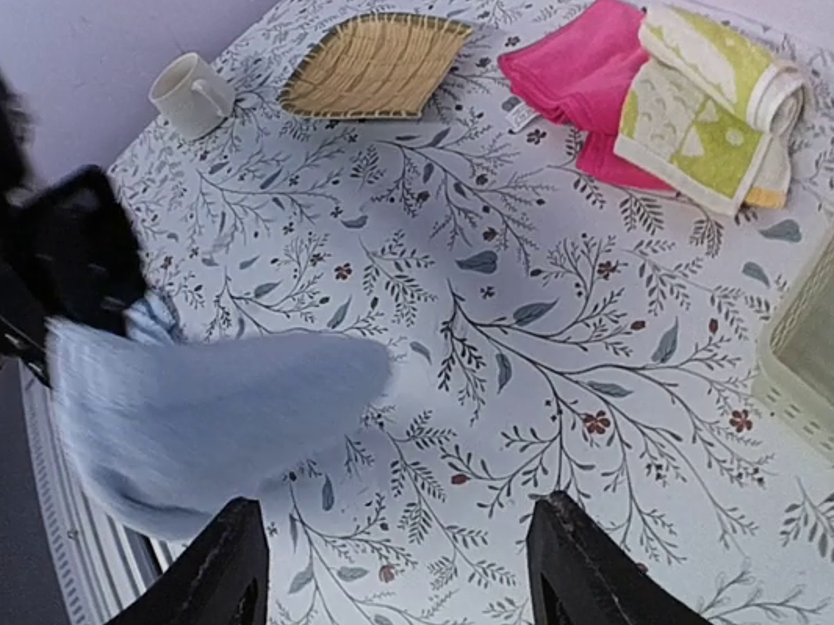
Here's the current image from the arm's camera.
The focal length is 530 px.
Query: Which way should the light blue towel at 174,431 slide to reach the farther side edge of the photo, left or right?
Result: Right
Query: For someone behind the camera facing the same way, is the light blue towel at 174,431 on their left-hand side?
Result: Yes
